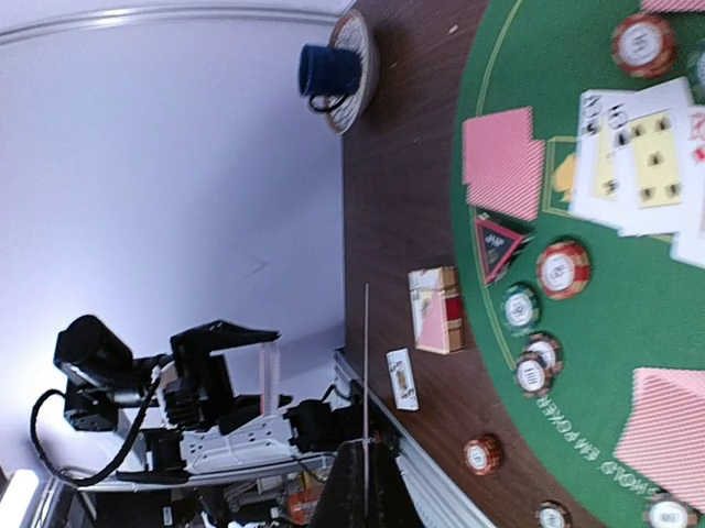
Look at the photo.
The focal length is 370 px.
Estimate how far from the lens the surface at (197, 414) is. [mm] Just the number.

254

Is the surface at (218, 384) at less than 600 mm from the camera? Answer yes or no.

yes

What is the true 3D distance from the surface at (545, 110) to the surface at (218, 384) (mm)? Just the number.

390

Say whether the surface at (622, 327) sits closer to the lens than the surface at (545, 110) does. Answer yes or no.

yes

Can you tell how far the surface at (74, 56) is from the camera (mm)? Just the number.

507

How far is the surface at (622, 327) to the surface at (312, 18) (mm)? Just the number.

751

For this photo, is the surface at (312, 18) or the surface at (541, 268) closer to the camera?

surface at (541, 268)

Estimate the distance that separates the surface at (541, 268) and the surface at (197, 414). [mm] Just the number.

284

